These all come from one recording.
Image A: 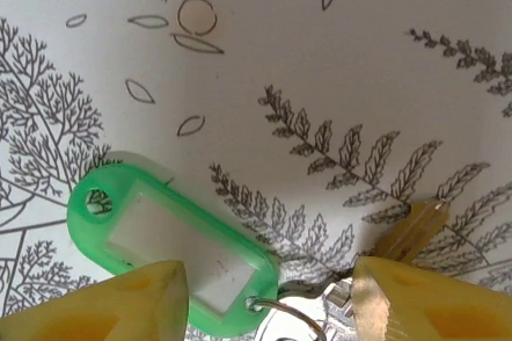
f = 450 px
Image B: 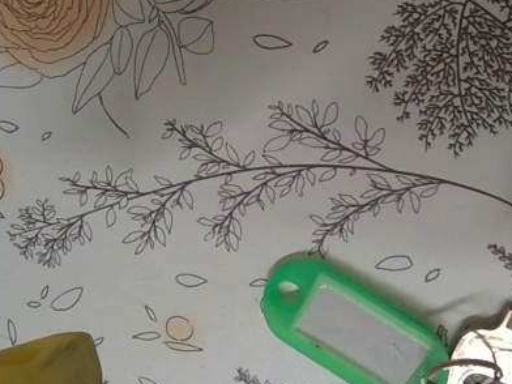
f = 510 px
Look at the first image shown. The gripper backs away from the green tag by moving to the right.
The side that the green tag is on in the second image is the right.
